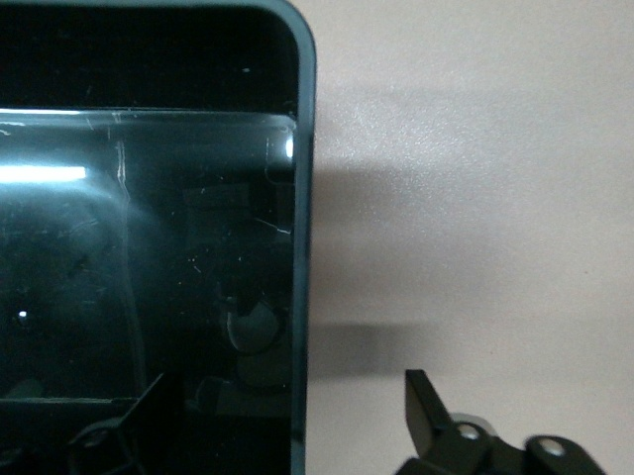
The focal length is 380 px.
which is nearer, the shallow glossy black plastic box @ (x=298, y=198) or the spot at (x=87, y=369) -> The shallow glossy black plastic box @ (x=298, y=198)
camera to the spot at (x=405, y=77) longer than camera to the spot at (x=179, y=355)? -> No
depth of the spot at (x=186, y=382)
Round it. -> 21 cm
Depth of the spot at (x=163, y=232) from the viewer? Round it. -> 20 cm
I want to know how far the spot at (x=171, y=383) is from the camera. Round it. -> 14 cm
